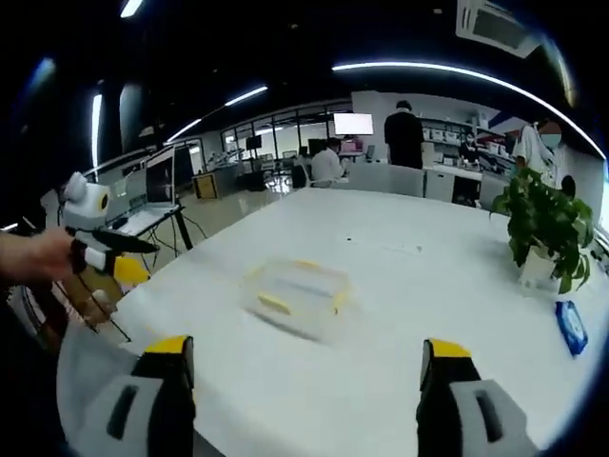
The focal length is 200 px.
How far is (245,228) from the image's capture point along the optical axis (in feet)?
2.51

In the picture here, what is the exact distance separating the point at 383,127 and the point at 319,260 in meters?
4.52

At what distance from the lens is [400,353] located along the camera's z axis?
255 mm

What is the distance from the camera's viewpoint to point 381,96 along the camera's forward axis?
11.281 feet

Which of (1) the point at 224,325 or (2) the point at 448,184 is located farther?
(2) the point at 448,184

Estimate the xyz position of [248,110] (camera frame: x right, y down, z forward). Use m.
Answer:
(-1.699, -3.998, 4.875)

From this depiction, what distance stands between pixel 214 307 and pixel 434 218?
2.680 feet

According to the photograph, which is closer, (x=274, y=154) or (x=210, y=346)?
(x=210, y=346)

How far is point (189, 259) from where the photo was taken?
586 mm

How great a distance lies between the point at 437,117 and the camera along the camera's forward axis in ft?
9.99

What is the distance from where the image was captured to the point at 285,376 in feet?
0.81

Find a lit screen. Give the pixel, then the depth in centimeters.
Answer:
(353, 124), 249.0 centimeters

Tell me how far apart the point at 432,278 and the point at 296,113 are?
5831mm

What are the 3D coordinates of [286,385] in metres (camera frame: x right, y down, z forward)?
(-0.027, 0.201, 0.235)

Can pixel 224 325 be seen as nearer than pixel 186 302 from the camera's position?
Yes

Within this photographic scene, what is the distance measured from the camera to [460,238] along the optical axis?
1.744 feet

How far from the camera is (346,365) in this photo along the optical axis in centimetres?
25.6

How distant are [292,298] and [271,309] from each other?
5.1 cm
